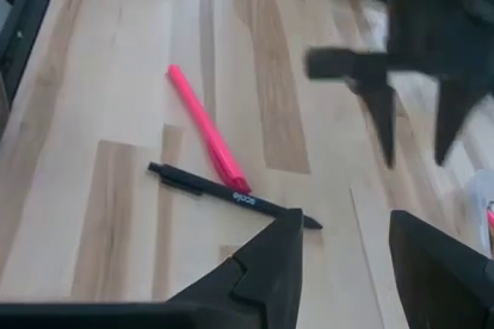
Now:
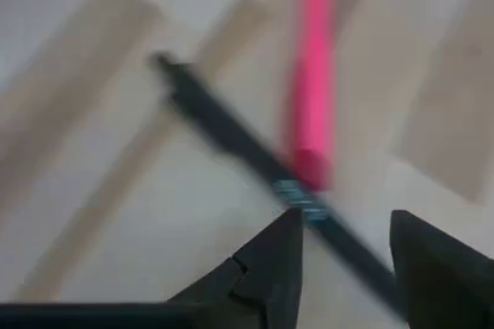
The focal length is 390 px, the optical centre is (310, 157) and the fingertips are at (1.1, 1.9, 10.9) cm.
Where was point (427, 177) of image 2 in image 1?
[285, 171]
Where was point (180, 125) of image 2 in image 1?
[174, 190]
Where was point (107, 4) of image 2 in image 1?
[107, 151]
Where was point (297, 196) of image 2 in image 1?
[241, 197]
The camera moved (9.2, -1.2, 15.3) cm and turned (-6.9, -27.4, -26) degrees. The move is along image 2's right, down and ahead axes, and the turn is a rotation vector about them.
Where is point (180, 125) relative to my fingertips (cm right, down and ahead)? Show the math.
In image 1: (174, 190)
Lens distortion: small
Without the rotation = (174, 190) rotated by (6.9, 27.4, 26) degrees = (370, 124)
Parallax in x = 370 − 180 = 190 px
Pixels from centre = 370 − 310 = 60 px
Depth = (focal length × move right − pixels from centre × move ahead) / parallax = (390 × 9.2 − 60 × 15.3) / 190 = (3588 − 918) / 190 = 2670 / 190 = 14.1 cm
Right of the camera = (x − centre x) × depth / focal length = (180 − 310) × 14.1 / 390 = -4.7 cm
Down from the camera = (y − centre y) × depth / focal length = (125 − 157) × 14.1 / 390 = -1.2 cm
From the fingertips = (right, down, depth) − fingertips = (-4.7, -1.2, 14.1) − (1.1, 1.9, 10.9) = (-5.8, -3.1, 3.2) cm
Would closing now pinch that exact spot? no
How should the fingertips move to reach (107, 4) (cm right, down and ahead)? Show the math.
In image 1: (107, 151)
Lens distortion: small
Without the rotation = (107, 151) rotated by (6.9, 27.4, 26) degrees = (333, 67)
Parallax in x = 333 − 107 = 226 px
Pixels from centre = 333 − 310 = 23 px
Depth = (focal length × move right − pixels from centre × move ahead) / parallax = (390 × 9.2 − 23 × 15.3) / 226 = (3588 − 351.9) / 226 = 3236.1 / 226 = 14.3 cm
Right of the camera = (x − centre x) × depth / focal length = (107 − 310) × 14.3 / 390 = -7.4 cm
Down from the camera = (y − centre y) × depth / focal length = (4 − 157) × 14.3 / 390 = -5.6 cm
From the fingertips = (right, down, depth) − fingertips = (-7.4, -5.6, 14.3) − (1.1, 1.9, 10.9) = (-8.5, -7.5, 3.4) cm
Would closing now pinch that exact spot? no
